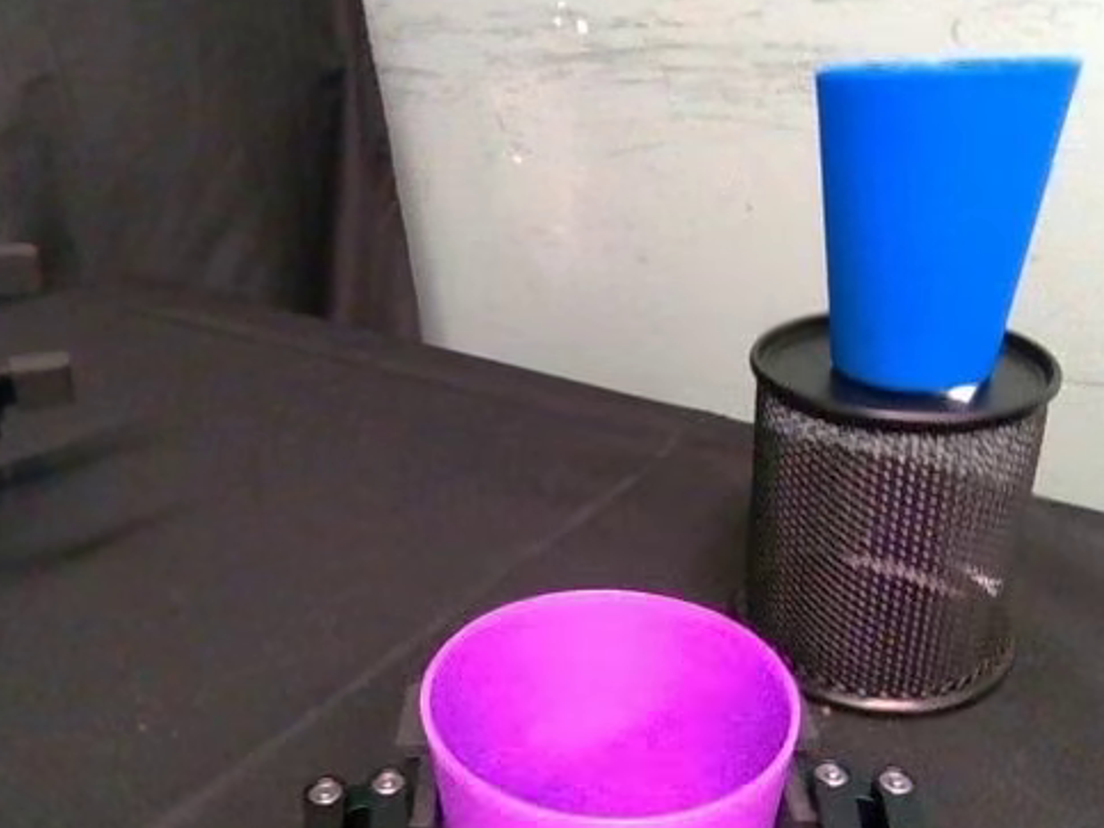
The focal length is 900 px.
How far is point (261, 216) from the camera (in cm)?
86.6
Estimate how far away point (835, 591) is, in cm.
25.7
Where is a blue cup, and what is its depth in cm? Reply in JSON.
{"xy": [936, 145], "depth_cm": 21.1}
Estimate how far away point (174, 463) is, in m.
0.45
